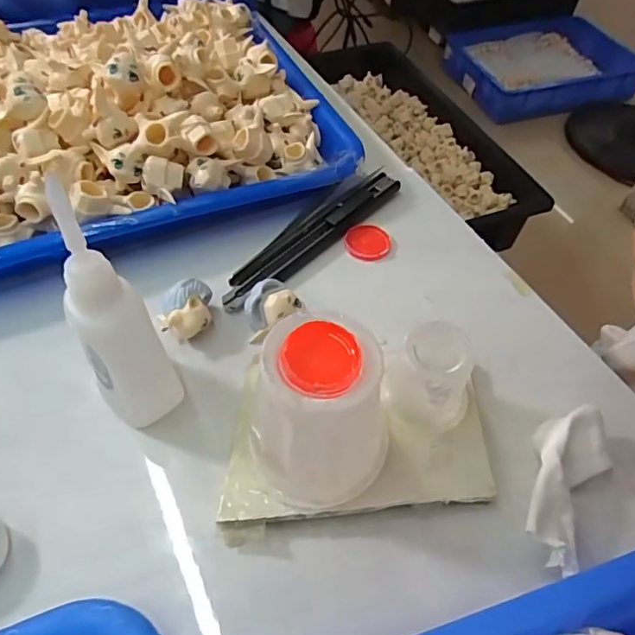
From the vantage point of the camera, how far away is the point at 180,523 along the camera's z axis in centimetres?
20.0

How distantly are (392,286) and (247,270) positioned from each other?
3.07 inches

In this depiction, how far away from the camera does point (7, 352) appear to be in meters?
0.245

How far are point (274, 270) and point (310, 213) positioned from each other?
0.051 m

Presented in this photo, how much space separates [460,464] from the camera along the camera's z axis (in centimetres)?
21.0

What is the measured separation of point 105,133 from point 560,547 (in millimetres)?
274

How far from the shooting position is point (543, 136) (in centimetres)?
176.9

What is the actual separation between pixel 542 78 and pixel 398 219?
1858 mm

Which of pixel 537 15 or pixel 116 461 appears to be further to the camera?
pixel 537 15

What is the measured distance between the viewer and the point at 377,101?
32.61 inches

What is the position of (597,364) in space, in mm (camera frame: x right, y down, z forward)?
(137, 23, 254)

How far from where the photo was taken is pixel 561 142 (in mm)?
1767

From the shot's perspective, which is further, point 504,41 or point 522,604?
point 504,41

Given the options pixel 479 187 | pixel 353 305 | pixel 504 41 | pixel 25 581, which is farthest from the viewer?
pixel 504 41

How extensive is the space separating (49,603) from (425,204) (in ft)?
0.898

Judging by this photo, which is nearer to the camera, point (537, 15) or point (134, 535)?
point (134, 535)

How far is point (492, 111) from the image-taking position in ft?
5.599

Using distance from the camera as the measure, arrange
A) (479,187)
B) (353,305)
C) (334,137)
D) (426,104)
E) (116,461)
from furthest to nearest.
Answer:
(426,104), (479,187), (334,137), (353,305), (116,461)

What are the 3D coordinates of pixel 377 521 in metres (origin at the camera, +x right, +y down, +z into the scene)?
(0.023, 0.080, 0.203)

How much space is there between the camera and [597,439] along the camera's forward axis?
8.29 inches

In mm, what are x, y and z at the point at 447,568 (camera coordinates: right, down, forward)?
(48, 94, 193)

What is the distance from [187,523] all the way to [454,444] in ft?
0.366

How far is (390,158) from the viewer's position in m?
0.342
